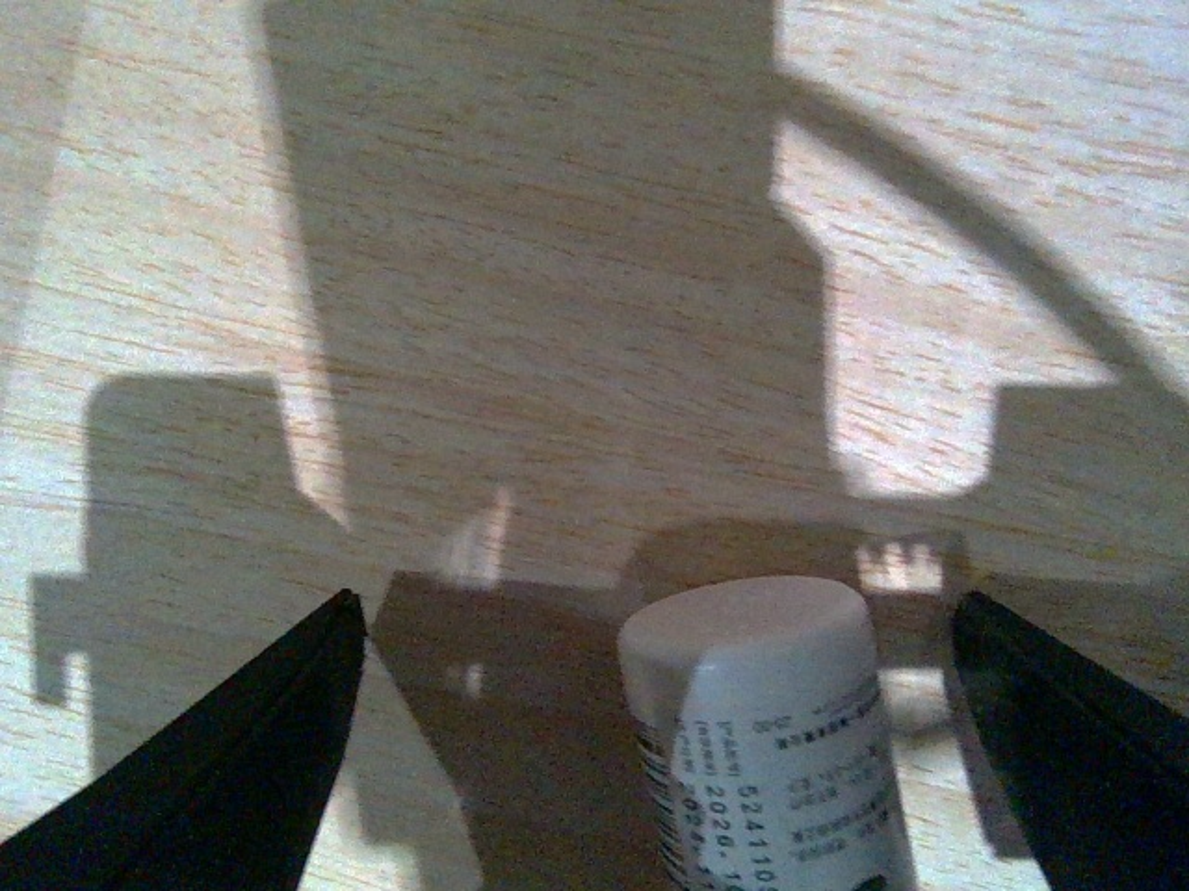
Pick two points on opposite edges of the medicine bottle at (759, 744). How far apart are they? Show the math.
Physical size ≈ 2.8 cm
Endpoints: (645, 763), (887, 724)
Size in the image = √((887 − 645)² + (763 − 724)²) = 245 px
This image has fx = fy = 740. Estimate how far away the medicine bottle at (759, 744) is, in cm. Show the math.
Depth = focal length × physical size / size in the image = 740 × 2.8 / 245 = 8.5 cm
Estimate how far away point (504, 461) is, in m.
0.104
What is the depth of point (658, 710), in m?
0.084
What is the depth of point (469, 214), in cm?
10.3
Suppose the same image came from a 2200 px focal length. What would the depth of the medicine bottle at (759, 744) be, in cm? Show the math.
Depth = focal length × physical size / size in the image = 2200 × 2.8 / 245 = 25.1 cm
